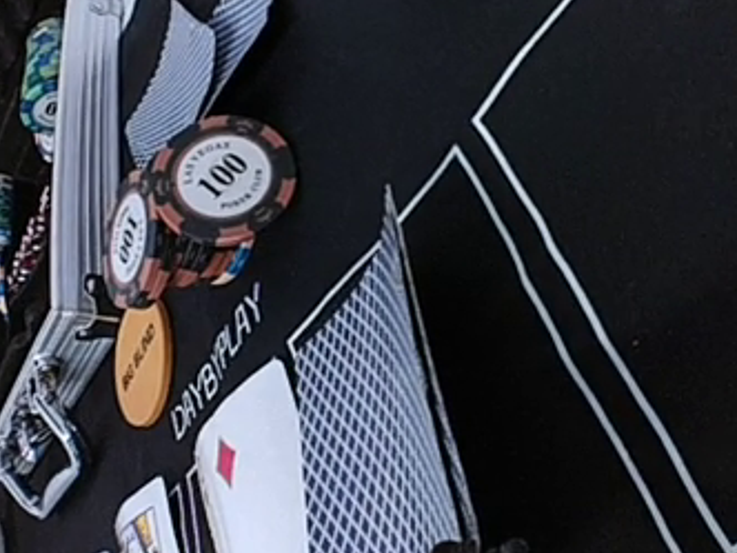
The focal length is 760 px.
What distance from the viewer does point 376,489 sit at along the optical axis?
152 mm

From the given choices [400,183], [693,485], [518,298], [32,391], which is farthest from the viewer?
[32,391]

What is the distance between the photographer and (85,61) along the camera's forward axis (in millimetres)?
350

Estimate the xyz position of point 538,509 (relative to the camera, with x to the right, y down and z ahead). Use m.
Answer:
(0.028, 0.041, 0.124)

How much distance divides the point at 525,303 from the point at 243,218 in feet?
0.29

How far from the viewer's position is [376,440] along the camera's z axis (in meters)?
0.15

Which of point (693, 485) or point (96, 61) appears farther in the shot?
point (96, 61)

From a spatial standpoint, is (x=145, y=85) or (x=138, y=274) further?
(x=145, y=85)

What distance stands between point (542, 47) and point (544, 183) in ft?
0.09

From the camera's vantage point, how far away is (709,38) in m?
0.11

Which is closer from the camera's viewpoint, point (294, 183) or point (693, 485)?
point (693, 485)

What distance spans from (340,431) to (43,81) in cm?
27.3

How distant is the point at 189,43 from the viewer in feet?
0.88

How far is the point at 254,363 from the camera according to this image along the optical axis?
208mm

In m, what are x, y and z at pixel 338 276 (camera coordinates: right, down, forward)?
(-0.007, 0.000, 0.179)

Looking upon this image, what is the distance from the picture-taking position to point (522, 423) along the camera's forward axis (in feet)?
0.43

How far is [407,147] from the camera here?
165 millimetres

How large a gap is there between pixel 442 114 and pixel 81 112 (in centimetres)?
23.4

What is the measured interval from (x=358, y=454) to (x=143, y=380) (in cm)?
12.8

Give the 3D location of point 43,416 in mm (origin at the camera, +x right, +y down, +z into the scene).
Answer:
(-140, 62, 305)

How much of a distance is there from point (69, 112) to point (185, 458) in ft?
0.58

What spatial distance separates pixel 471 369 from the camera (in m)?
0.14

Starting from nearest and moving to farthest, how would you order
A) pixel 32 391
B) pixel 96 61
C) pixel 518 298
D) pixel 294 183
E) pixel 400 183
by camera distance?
pixel 518 298 → pixel 400 183 → pixel 294 183 → pixel 32 391 → pixel 96 61
